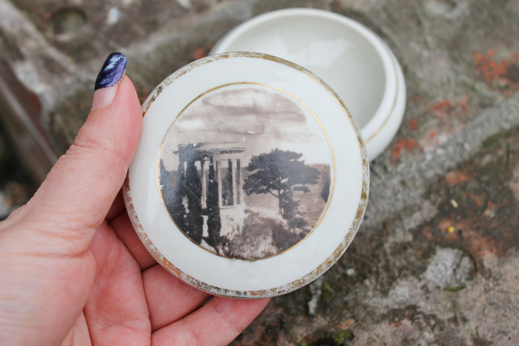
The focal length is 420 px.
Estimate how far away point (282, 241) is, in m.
0.142
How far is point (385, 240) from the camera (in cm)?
18.7
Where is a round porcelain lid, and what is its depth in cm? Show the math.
Position in the image: (246, 176)
Edge pixels: (223, 54), (269, 295)
Span in the image = sqrt((269 - 223)^2 + (295 - 54)^2) = 245 px
Physical span ≈ 8.4 cm
Depth = focal length * physical span / span in the image = 420 * 8.4 / 245 = 14.4 cm
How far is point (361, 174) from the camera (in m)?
0.146
